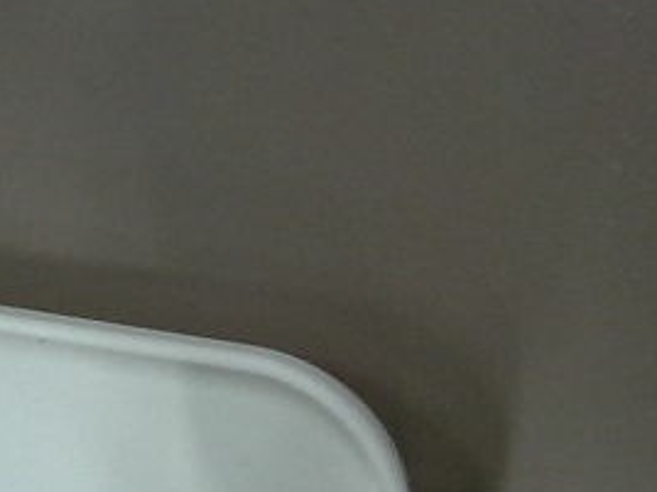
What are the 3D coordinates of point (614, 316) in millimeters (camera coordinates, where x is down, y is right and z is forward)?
(13, 53, 209)

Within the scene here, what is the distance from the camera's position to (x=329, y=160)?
0.21 metres

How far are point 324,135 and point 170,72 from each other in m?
0.03

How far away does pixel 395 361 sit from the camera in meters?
0.22

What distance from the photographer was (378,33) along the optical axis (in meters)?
0.20

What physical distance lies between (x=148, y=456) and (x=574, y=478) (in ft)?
0.30

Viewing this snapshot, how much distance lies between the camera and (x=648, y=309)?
207mm

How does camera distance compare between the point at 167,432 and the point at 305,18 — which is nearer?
the point at 305,18

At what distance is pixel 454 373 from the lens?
22.1cm

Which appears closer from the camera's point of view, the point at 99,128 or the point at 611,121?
the point at 611,121

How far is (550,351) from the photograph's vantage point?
0.21 m

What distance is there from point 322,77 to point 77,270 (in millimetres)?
67

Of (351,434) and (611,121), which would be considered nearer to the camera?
(611,121)

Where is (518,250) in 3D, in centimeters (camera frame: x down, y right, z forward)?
(0.1, 3.5, 21.0)

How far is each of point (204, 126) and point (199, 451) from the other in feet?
0.23

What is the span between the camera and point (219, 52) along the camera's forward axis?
214 millimetres

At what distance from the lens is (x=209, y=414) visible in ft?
0.78

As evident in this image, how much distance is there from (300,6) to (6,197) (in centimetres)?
7.5

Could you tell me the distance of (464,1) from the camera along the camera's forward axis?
0.20 metres

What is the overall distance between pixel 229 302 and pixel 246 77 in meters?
0.04

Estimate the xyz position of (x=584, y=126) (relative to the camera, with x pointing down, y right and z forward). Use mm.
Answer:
(-21, 44, 201)
